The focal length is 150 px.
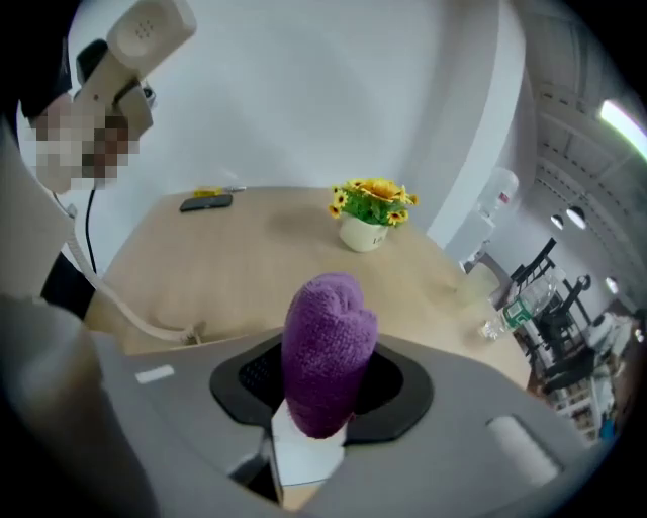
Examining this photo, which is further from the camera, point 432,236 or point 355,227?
point 432,236

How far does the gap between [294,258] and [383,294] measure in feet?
0.656

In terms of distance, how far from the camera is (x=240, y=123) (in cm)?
40.7

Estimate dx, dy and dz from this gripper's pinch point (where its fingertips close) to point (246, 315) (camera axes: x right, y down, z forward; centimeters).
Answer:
(-11.4, 3.8, 10.6)

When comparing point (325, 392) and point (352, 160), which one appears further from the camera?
point (352, 160)

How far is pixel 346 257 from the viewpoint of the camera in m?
0.355

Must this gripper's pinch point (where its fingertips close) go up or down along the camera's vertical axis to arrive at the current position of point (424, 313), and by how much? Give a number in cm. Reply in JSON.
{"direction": "down", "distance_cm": 6.6}

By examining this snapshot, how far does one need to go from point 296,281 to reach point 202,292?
0.170 metres

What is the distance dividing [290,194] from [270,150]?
0.660 feet

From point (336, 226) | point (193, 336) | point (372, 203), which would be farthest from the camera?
point (336, 226)

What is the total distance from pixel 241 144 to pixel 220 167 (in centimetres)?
12.0

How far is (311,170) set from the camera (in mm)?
630

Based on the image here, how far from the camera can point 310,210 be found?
493 mm

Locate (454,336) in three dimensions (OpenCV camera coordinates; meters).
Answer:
(0.273, 0.168, 0.241)

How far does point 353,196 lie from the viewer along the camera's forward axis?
31.5 cm

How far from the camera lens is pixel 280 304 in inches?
9.43

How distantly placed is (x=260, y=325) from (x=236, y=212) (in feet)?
1.157

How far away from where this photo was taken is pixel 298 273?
0.293 metres

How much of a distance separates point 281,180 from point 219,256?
1.529 ft

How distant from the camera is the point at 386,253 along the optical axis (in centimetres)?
39.8

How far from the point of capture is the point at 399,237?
480 millimetres

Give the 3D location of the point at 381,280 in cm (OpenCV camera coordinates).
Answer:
(12.5, 5.4, 32.1)

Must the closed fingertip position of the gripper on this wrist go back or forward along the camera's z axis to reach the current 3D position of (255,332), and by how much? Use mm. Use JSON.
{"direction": "forward", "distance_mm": 90}

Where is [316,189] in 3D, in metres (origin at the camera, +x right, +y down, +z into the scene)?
(-0.034, -0.302, 0.660)

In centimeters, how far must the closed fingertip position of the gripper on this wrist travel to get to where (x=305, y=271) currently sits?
19.9

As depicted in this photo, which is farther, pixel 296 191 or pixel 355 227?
pixel 296 191

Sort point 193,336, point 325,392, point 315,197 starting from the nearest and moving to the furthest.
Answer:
point 325,392 → point 193,336 → point 315,197
